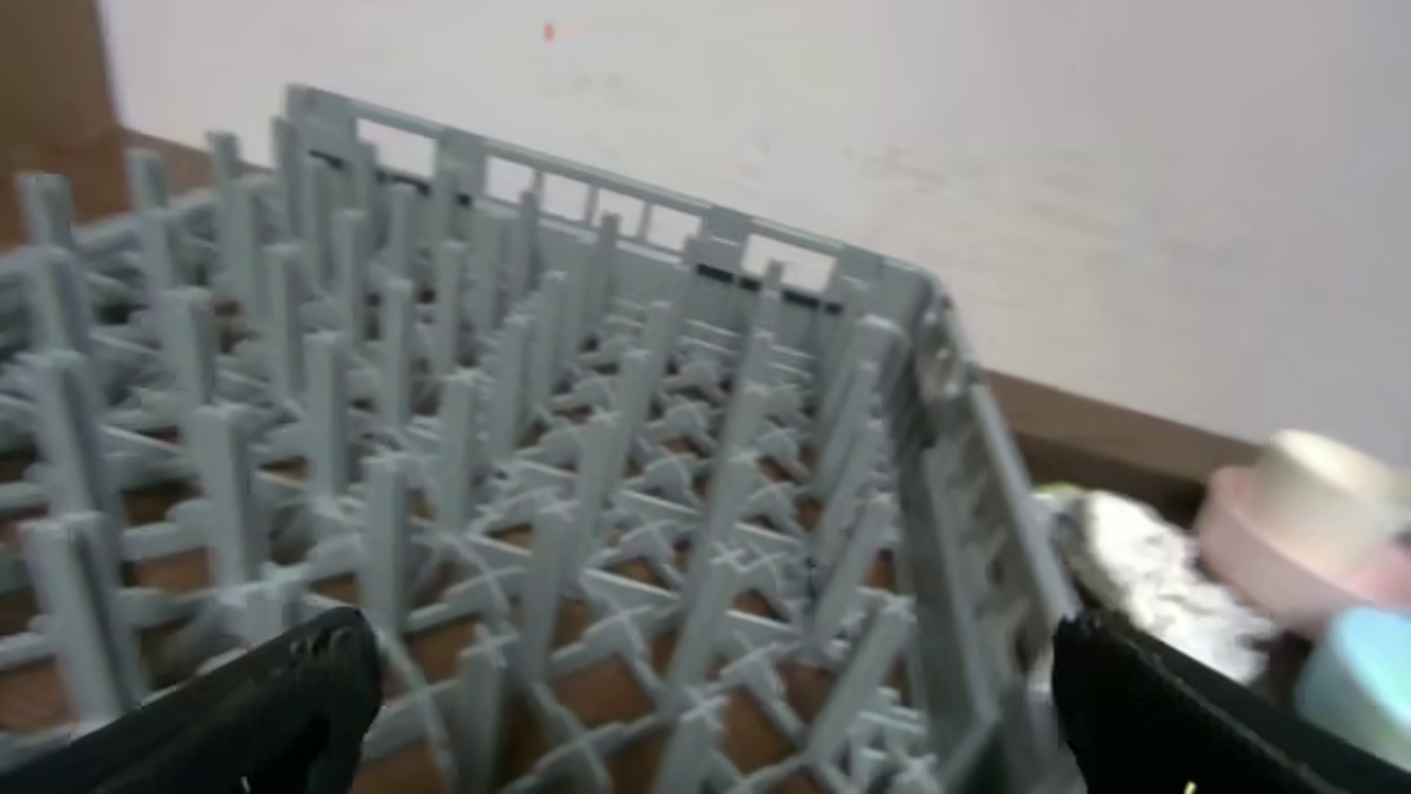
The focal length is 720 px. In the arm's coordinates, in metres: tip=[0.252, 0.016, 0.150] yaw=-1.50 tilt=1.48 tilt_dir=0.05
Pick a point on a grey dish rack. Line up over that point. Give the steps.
Grey dish rack: at (512, 417)
Going straight down, the gripper lands: below the image
Offset right in the image ≈ -0.062 m
Offset up in the image ≈ 0.216 m
Image right, in the arm's axes = (cos(yaw), sin(yaw)) = (cos(-1.50), sin(-1.50)) = (0.071, -0.997)
Image up, in the arm's axes = (-sin(yaw), cos(yaw)) = (0.997, 0.071)
Move = offset right × image right + offset up × image up = -0.062 × (0.071, -0.997) + 0.216 × (0.997, 0.071) = (0.211, 0.077) m
Target = tip + move = (0.252, 0.016) + (0.211, 0.077) = (0.463, 0.093) m
Distance to move = √(0.211² + 0.077²) = 0.225 m
Lined up before the move (within 0.02 m)? 0.225 ≥ 0.02, so no
